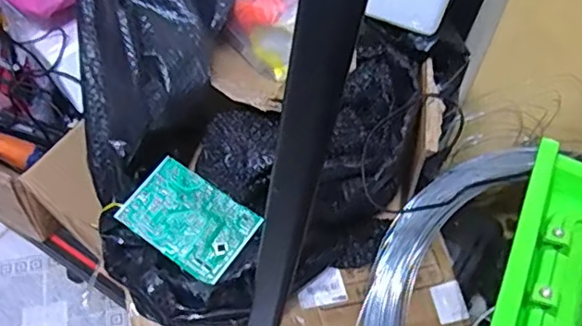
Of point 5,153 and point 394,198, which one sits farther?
point 5,153

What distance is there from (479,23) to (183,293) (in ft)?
1.885

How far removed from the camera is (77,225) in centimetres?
92.7

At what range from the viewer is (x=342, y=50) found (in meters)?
0.354

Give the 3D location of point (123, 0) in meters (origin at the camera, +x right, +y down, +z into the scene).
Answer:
(-0.214, -0.208, 0.754)

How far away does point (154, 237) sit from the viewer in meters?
0.802

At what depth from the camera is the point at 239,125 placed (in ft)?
2.603

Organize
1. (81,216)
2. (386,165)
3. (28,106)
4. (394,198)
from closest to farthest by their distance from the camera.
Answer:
(386,165) < (394,198) < (81,216) < (28,106)

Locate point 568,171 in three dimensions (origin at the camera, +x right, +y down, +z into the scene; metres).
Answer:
(0.165, 0.005, 0.367)

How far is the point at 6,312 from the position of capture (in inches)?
41.66

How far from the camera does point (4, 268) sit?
110.6 cm

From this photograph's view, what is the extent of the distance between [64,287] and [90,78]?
455 millimetres

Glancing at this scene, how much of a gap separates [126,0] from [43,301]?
23.98 inches

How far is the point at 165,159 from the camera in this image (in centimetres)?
85.8

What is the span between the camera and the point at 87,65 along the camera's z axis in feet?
2.724

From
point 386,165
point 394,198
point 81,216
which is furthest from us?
point 81,216

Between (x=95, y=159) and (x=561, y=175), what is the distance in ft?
2.132

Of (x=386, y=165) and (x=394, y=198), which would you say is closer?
(x=386, y=165)

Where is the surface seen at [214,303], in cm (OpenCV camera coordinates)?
(-9.8, 17.9, 76.1)

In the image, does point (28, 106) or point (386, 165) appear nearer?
point (386, 165)

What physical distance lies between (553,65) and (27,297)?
951 mm

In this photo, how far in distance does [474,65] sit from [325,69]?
2.102 feet

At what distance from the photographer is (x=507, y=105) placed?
35.01 inches
